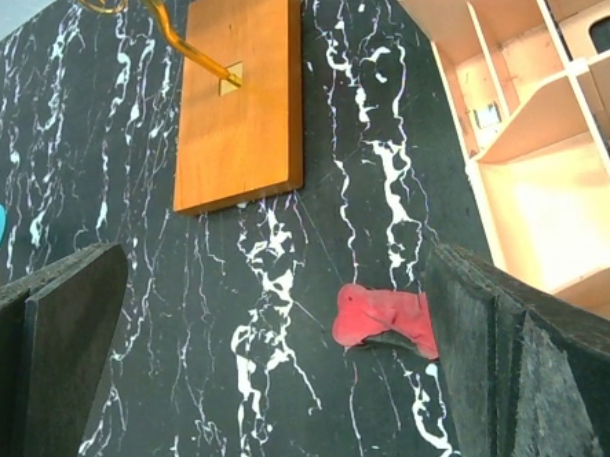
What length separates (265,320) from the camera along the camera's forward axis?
1.287ft

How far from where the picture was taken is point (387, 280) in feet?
1.125

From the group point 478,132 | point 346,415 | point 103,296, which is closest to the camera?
point 103,296

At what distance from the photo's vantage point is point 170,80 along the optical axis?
0.530 meters

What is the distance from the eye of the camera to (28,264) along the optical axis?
606 millimetres

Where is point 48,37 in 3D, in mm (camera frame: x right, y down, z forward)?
(-352, -261, 720)

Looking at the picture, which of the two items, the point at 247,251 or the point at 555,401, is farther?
the point at 247,251

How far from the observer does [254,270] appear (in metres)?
0.409

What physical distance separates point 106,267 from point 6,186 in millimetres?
643

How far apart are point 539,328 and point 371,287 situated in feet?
0.861

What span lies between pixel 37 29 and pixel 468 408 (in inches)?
32.27

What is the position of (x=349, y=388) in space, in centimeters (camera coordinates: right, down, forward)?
(2.7, 9.9, 34.3)

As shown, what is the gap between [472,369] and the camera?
0.380 ft

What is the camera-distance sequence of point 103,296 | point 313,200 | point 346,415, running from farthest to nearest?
1. point 313,200
2. point 346,415
3. point 103,296

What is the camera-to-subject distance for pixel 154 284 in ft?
1.548

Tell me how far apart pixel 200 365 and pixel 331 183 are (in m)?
0.171

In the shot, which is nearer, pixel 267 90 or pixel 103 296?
pixel 103 296

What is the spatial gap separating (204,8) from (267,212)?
0.708 feet

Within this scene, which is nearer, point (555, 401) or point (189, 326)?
point (555, 401)

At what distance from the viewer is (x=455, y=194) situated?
0.329 metres

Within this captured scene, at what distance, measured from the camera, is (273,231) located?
0.407 meters

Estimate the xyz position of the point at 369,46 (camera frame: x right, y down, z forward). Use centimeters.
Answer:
(4.8, -13.5, 39.3)

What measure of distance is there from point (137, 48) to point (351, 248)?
37.1cm
